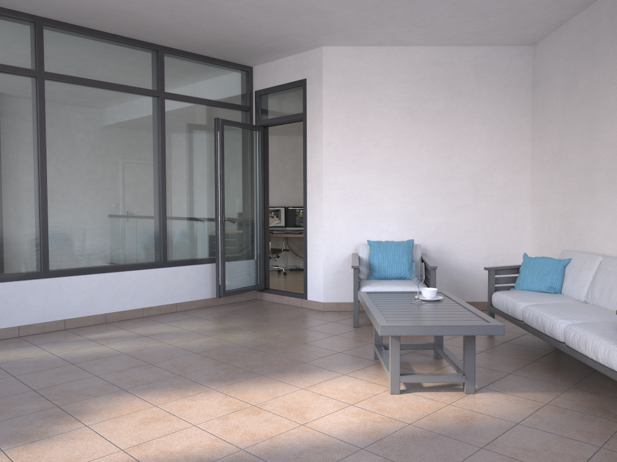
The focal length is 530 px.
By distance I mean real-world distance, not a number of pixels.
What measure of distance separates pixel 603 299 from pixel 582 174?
1392 mm

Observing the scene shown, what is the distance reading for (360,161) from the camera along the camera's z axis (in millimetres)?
5849

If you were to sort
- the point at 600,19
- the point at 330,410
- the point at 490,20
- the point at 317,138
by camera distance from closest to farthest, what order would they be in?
the point at 330,410, the point at 600,19, the point at 490,20, the point at 317,138

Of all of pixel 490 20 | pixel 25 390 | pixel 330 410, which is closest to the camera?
pixel 330 410

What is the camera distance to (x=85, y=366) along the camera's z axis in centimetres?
388

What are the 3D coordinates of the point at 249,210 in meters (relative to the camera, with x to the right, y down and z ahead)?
(-0.71, -0.24, 6.42)

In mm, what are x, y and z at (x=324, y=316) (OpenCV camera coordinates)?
(168, 904, 5624)

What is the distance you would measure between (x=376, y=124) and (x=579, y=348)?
3.32 meters

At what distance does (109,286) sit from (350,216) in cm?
261

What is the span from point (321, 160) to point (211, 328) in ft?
7.05

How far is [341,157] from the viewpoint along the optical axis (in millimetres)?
5848

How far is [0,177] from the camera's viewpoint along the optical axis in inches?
185

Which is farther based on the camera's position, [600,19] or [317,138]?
[317,138]

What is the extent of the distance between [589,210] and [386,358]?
95.2 inches

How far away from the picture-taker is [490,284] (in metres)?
4.85

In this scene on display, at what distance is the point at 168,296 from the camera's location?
583 centimetres

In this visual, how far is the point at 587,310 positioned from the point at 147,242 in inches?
165

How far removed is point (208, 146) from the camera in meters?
6.22

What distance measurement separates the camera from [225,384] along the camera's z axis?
11.3 ft

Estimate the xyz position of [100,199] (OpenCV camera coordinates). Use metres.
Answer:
(-2.07, -0.32, 5.34)

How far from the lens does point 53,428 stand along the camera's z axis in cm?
278

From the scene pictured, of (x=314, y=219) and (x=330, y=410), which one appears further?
(x=314, y=219)

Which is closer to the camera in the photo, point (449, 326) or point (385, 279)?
point (449, 326)
